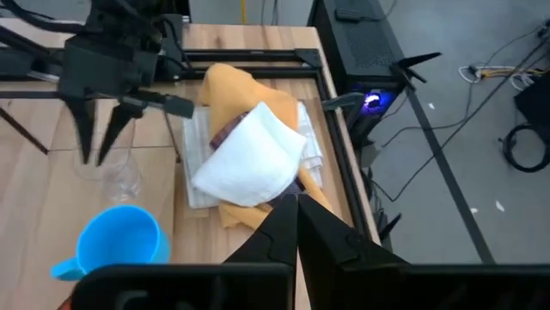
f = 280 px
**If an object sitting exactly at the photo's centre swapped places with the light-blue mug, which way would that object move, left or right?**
left

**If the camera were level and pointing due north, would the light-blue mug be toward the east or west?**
west

